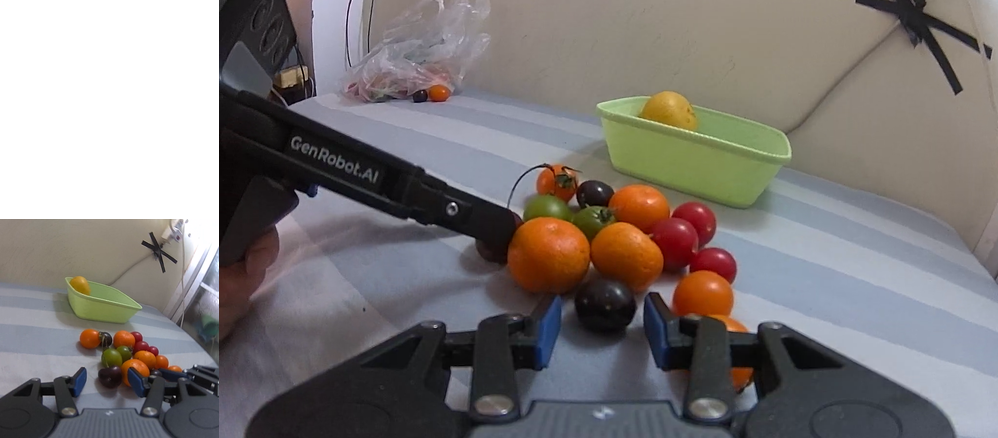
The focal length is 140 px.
Estimate the camera's range to the dark plum located at <110, 376>. Measure in centimetres.
=> 15.3 centimetres.
Estimate the camera's range to the point at <16, 340>. Measure in centimetres.
=> 16.3 centimetres.
Estimate the camera's range to the point at <176, 391>. Measure in centimetres.
=> 8.8 centimetres.
Estimate the camera's range to the point at <149, 247>. Measure in centimetres.
=> 45.9 centimetres.
Estimate the camera's range to the point at <115, 247>. Measure in centimetres.
=> 41.8 centimetres.
Estimate the camera's range to the point at <134, 398>. Measure in centimetres.
=> 16.3 centimetres.
How much more distant from the viewpoint is the point at <199, 286> than the point at <94, 374> (centimetres)?
=> 42.8 centimetres.
Between the dark plum located at <110, 376> and the point at <16, 340>, how far is it (centimetres)?
=> 13.9 centimetres.
